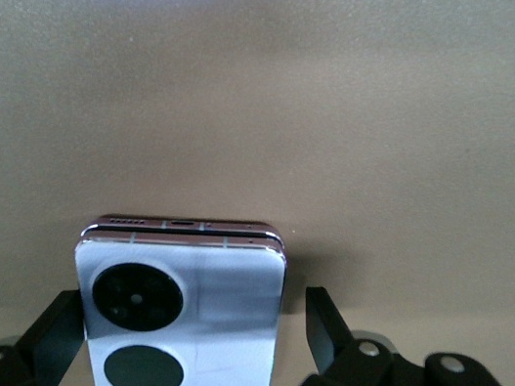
(1) How far are the tips of the gripper jaws from the phone?
Solution: 1.5 inches
